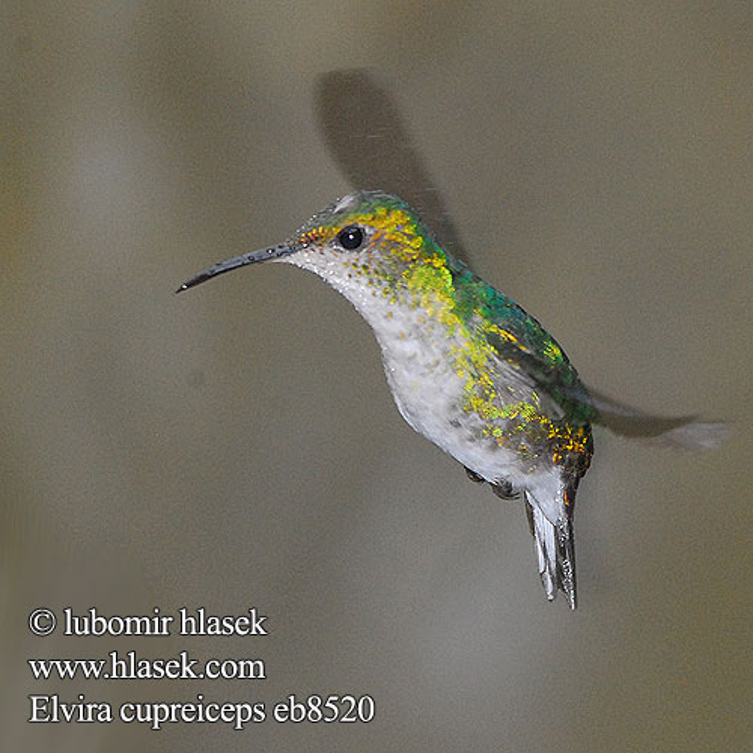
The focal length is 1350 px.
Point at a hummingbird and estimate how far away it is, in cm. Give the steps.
Location: (470, 368)
Edge pixels: (317, 214), (579, 476)
Apparent size = √((579 − 317)² + (476 − 214)²) = 371 px
Actual size ≈ 4.6 cm
Depth = focal length × actual size / apparent size = 1350 × 4.6 / 371 = 16.7 cm
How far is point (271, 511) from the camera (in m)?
0.24
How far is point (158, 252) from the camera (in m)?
0.23
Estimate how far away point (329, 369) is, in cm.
23.0
